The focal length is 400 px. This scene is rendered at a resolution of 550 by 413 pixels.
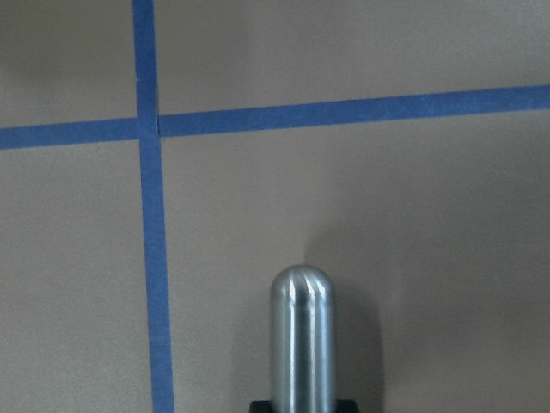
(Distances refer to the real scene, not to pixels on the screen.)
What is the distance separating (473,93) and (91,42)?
0.166 meters

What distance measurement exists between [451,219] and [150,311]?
0.134 m

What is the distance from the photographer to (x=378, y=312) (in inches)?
6.55

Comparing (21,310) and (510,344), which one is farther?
(21,310)

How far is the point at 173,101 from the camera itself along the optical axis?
0.575 feet

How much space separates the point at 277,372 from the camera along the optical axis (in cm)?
15.5

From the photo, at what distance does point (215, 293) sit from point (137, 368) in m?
0.049

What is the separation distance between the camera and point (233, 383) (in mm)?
173

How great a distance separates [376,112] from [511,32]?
0.204ft

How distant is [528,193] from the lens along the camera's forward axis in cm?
16.0

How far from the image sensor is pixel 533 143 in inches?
6.30

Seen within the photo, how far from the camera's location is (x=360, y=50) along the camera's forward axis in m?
0.167

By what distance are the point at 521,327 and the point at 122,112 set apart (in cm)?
19.1

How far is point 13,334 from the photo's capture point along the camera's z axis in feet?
0.601

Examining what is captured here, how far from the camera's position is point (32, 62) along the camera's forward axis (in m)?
0.182

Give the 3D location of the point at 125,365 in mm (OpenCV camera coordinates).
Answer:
(-67, 70, 178)

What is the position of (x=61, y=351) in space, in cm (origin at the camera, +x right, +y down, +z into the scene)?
(-9.7, 6.5, 18.1)

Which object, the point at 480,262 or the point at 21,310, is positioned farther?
the point at 21,310

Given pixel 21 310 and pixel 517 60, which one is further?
pixel 21 310

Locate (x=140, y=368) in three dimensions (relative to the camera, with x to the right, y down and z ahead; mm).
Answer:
(-60, 71, 177)

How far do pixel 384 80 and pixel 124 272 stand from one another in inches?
5.49
